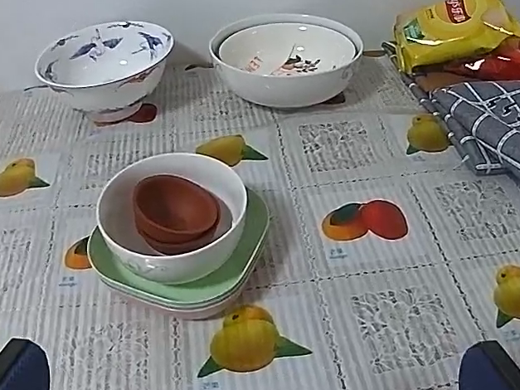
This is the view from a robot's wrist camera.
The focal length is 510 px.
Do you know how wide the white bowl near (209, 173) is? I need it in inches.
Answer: 4.7 inches.
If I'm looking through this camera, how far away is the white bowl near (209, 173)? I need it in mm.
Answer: 442 millimeters.
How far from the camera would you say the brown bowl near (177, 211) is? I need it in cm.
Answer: 43.2 centimeters.
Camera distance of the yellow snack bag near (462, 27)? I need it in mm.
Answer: 624 millimeters.
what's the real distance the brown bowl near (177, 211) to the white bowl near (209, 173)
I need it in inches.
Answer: 1.7 inches.
